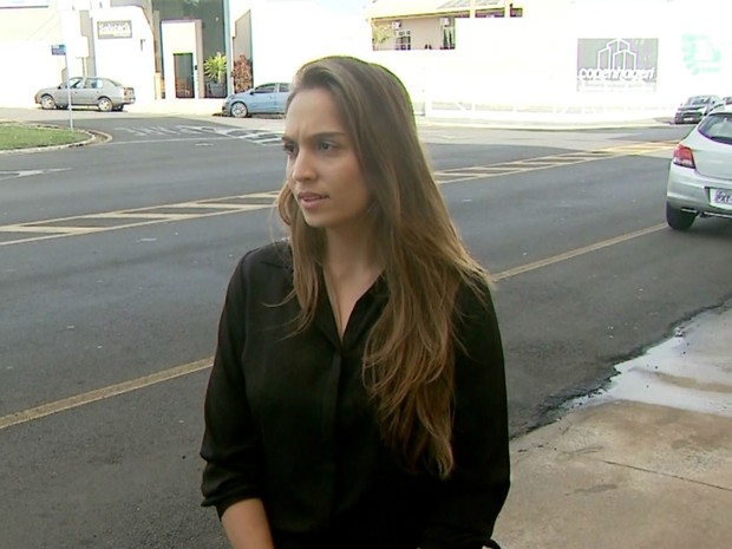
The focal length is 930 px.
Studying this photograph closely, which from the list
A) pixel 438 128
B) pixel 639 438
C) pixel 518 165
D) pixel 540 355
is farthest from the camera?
pixel 438 128

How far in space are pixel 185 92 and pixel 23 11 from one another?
36.2ft

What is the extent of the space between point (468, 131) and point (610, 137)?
4.90 metres

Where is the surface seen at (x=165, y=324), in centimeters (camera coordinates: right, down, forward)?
(-156, 39, 729)

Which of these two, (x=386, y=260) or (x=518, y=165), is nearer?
(x=386, y=260)

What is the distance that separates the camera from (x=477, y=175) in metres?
17.7

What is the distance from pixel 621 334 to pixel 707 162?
530 cm

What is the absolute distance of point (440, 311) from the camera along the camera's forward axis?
1.89 metres

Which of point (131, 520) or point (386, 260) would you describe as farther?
point (131, 520)

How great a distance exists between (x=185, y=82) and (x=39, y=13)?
10165mm

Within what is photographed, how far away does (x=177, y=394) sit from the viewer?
18.9 feet

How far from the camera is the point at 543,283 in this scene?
900 cm

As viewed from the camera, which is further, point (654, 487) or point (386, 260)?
point (654, 487)

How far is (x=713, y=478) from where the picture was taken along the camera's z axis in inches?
178

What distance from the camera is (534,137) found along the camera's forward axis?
29.1 m

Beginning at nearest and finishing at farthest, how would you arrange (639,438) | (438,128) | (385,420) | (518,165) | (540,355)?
(385,420)
(639,438)
(540,355)
(518,165)
(438,128)

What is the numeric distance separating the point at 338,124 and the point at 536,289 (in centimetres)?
710

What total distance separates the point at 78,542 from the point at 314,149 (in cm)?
275

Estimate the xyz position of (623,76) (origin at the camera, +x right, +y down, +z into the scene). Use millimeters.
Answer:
(11484, -8830, 41531)

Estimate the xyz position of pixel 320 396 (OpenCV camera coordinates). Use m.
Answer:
(-0.09, 0.25, 1.89)

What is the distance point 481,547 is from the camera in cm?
196

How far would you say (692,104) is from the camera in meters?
35.8

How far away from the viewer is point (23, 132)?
1103 inches
